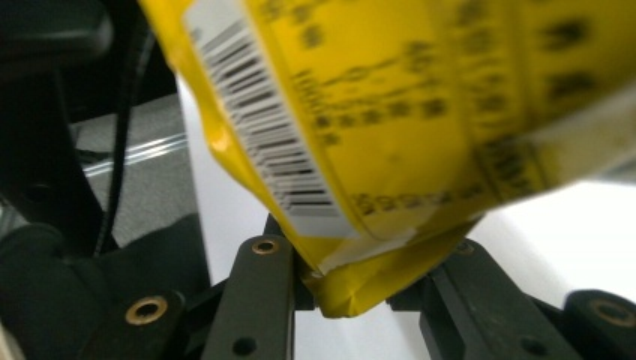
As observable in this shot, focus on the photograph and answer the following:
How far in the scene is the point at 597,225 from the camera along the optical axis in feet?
0.53

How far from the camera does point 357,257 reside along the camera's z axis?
63 millimetres

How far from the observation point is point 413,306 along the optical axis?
7.9cm

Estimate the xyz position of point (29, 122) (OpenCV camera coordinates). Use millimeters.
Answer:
(-211, -42, 237)

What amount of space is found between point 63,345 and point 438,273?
0.700ft

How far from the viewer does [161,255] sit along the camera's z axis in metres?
0.25

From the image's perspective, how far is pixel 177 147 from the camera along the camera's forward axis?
3.868 feet

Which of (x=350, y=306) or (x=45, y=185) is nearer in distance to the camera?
(x=350, y=306)

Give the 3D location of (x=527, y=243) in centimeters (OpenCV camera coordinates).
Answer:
(10.4, 3.2, 16.0)

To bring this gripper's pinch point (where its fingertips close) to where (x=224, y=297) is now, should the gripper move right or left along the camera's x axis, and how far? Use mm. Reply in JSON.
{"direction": "left", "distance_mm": 26}

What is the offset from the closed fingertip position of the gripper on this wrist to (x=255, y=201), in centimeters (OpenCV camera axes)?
(-4.6, 0.7, 8.6)

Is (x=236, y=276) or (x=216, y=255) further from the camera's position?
(x=216, y=255)

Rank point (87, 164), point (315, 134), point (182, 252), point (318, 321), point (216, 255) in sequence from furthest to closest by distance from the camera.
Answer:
point (87, 164) > point (182, 252) > point (216, 255) > point (318, 321) > point (315, 134)

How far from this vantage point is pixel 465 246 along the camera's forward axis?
7.4 cm

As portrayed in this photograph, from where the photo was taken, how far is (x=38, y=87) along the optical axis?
0.23m

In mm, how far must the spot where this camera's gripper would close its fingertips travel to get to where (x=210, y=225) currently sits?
108

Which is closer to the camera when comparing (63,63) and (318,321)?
(318,321)

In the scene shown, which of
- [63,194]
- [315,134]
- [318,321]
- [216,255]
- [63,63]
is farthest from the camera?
[63,194]

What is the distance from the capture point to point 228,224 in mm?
189

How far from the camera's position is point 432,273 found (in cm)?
6.9

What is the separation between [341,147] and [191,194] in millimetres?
1073

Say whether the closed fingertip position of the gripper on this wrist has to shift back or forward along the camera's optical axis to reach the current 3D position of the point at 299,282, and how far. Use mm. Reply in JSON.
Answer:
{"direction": "back", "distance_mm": 36}

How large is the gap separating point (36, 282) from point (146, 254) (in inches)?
2.61

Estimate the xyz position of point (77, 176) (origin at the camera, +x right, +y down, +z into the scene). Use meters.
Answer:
(-0.213, -0.003, 0.288)

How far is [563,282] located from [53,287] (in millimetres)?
282

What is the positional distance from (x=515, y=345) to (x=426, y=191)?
0.03m

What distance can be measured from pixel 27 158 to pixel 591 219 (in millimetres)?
382
